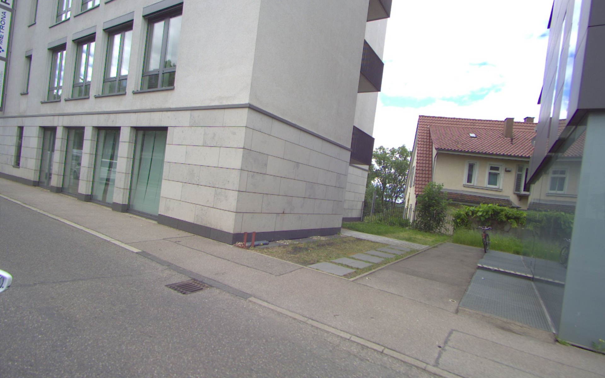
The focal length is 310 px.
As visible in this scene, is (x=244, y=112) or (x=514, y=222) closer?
(x=244, y=112)

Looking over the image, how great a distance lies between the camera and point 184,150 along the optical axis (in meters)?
8.67

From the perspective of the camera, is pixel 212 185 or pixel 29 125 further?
pixel 29 125

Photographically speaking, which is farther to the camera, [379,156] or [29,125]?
[379,156]

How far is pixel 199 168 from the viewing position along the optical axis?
27.2ft

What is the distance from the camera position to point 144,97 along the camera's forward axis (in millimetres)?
9880

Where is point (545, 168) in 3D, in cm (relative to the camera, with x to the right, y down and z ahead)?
(721, -84, 927)

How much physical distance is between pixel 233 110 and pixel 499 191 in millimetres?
19578

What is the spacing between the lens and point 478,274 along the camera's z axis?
7.72 metres

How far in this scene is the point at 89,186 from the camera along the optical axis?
11.9 metres

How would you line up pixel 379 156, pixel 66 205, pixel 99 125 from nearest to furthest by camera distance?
pixel 66 205, pixel 99 125, pixel 379 156

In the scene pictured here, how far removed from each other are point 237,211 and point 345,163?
5855 millimetres

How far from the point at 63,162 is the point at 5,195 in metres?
2.60

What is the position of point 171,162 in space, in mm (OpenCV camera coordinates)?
(-3802, -982, 8946)

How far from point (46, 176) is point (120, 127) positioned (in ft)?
25.5

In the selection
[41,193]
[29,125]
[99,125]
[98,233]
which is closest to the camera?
[98,233]

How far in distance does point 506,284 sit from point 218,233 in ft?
22.2

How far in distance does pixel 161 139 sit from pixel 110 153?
3.14 metres

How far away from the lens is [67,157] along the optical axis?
1342 cm

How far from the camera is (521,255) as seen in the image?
13.0 meters

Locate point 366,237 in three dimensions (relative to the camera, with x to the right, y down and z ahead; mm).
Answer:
(2490, 1510, 12250)

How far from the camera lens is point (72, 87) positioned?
1334 cm

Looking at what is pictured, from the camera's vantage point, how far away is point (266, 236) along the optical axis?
335 inches
